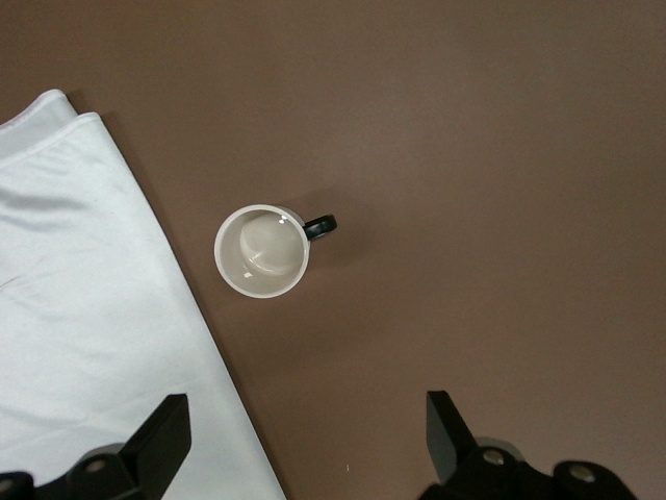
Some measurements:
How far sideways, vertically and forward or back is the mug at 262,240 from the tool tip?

7.4 centimeters to the left, 3.6 centimeters up, 33.2 centimeters forward

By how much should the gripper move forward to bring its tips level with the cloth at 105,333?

33.8 centimeters

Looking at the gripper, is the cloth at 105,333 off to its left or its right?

left

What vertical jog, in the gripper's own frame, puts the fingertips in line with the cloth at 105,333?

8.4 centimeters down

